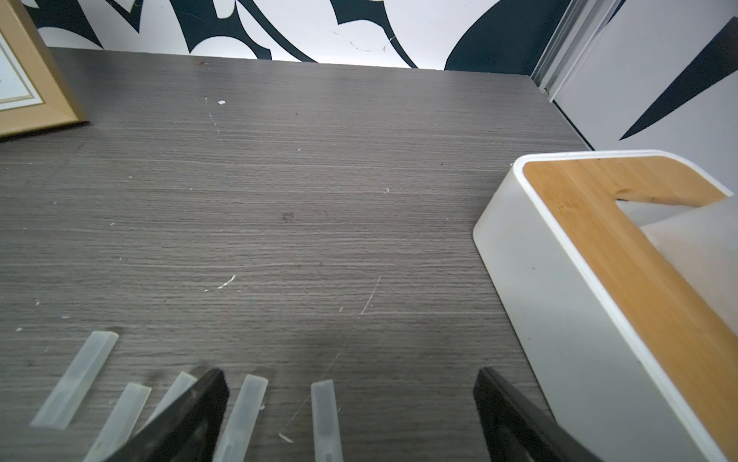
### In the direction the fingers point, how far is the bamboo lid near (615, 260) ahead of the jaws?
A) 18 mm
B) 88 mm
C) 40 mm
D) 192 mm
C)

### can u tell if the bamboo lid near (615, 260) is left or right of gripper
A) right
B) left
A)

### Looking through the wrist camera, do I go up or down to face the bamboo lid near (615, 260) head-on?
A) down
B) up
B)

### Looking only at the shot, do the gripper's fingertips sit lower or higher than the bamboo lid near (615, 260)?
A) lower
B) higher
A)

